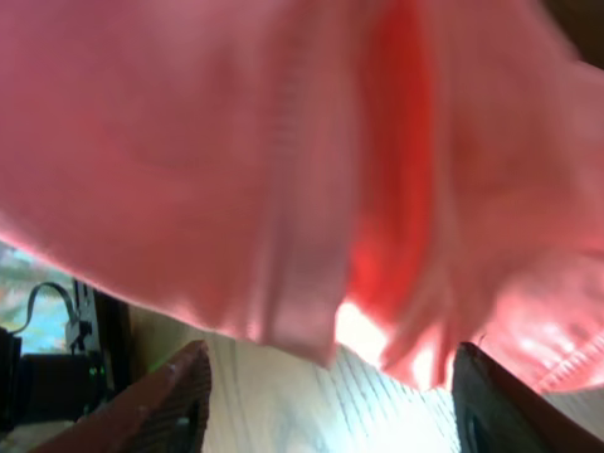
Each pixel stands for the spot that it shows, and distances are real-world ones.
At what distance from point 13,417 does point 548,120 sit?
0.457 meters

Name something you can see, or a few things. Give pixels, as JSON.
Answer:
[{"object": "shirt", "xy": [312, 165]}]

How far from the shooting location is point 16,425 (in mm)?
367

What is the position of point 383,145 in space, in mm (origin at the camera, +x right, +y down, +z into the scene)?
(39, -39, 193)

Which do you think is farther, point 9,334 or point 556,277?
point 9,334

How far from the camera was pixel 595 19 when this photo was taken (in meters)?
0.211

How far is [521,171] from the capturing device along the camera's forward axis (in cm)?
19.0

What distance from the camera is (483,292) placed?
0.648ft

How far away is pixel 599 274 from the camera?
18.1cm

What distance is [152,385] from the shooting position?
0.073 meters

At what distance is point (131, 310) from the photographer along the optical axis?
0.459 m

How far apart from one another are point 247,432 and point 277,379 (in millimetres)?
47

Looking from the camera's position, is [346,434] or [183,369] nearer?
[183,369]

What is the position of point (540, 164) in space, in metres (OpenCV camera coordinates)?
(0.115, -0.030, 0.188)

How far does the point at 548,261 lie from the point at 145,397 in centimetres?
18.8

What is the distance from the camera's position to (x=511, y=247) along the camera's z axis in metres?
0.194

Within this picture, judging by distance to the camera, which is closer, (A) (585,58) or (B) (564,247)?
(B) (564,247)

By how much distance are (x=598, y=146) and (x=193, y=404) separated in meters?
0.203
